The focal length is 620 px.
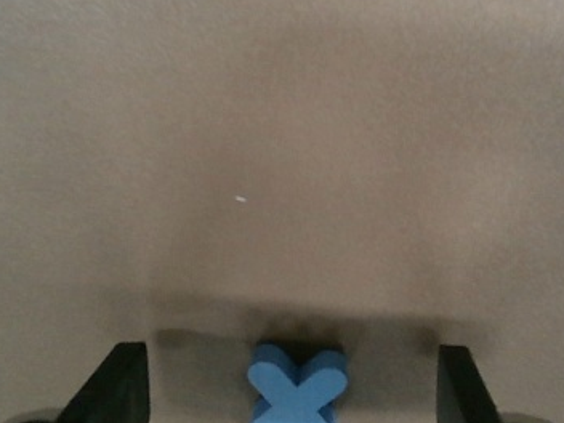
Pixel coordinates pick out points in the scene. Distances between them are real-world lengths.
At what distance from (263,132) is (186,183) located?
2.2 centimetres

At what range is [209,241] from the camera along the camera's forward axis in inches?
6.03

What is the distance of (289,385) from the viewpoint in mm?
156

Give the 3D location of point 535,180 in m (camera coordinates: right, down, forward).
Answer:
(0.059, -0.007, 0.140)

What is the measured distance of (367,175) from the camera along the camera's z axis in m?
0.144

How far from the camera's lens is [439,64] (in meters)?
0.133

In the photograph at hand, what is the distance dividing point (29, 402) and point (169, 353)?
0.136 feet

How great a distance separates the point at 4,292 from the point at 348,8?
0.363ft

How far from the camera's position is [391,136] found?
140mm

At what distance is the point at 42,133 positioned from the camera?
14.9 cm

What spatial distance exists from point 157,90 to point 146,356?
0.214ft

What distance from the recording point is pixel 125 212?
0.153m

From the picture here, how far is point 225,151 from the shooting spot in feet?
0.477

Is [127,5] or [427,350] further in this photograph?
[427,350]

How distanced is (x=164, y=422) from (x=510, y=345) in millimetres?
92

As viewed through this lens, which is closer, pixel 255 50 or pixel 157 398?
pixel 255 50

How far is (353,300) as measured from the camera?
0.154 metres

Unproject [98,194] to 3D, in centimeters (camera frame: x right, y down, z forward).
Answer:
(-4.4, -0.4, 15.2)

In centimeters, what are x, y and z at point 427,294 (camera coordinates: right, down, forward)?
(3.6, 2.0, 15.2)

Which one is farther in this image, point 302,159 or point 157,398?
point 157,398

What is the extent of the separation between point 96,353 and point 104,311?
0.012 m
